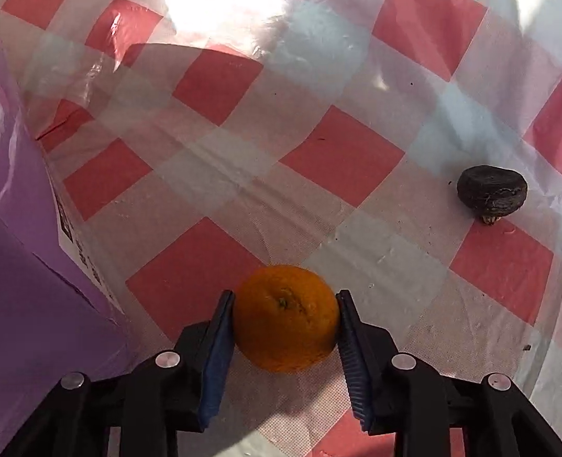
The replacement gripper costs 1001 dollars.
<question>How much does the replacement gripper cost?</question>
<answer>The replacement gripper costs 1001 dollars.</answer>
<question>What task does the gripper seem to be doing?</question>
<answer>Grasping a round orange fruit</answer>
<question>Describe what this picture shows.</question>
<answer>A black gripper has its fingers on either side of a round orange fruit on a red-and-white checked cloth, with a small dark object to the right and something purple on the left.</answer>
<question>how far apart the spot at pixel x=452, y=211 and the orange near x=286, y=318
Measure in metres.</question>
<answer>0.119 meters.</answer>
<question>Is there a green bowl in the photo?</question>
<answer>No, there is no green bowl in the photo.</answer>
